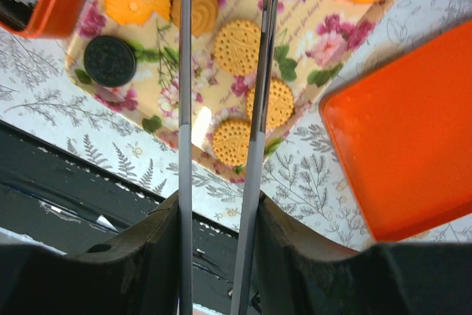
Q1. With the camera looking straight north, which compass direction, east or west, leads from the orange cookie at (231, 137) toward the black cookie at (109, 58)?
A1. West

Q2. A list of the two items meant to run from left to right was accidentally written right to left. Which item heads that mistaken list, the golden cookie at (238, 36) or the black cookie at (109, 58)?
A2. The golden cookie

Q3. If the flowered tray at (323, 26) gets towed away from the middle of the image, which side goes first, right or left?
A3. Right

